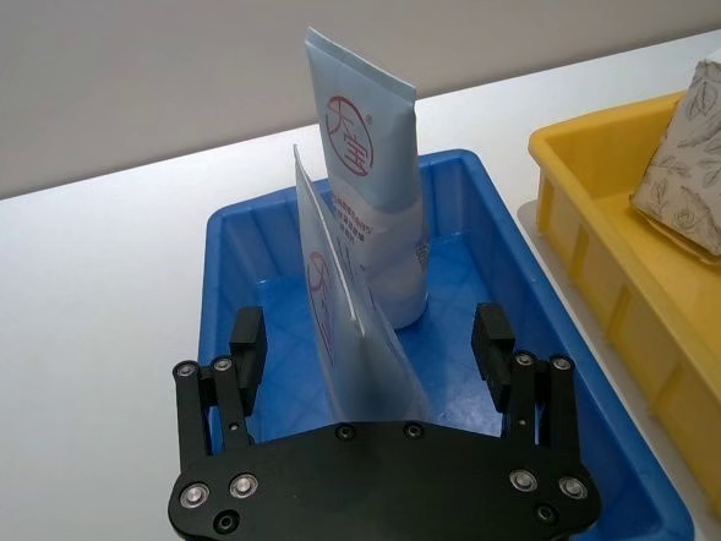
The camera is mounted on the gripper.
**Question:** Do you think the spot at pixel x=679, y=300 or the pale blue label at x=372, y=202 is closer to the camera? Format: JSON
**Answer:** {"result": "pale blue label at x=372, y=202"}

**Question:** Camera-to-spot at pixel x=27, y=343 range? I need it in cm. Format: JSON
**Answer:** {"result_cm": 34.4}

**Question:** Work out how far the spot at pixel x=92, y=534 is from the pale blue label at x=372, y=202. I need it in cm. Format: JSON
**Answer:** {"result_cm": 23.3}

